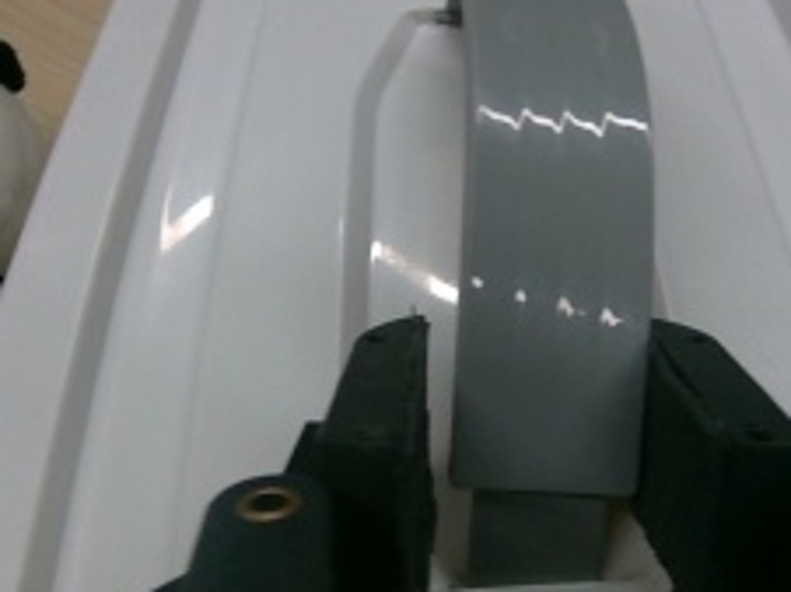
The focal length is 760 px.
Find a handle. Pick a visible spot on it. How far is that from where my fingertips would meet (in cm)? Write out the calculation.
Where the fingertips would meet: at (524, 373), depth ≈ 11.2 cm
Handle: at (547, 222), depth ≈ 9.9 cm
Forward = object depth - fingertip depth = 9.9 - 11.2 = -1.3 cm
Right of the fingertips ≈ 0.2 cm
Down from the fingertips ≈ -2.0 cm
Straight-line distance = √(forward² + right² + down²) = √((-1.3)² + 0.2² + (-2.0)²) = 2.4 cm
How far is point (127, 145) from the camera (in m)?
0.178
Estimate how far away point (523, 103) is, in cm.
10.8
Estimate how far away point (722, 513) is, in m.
0.075
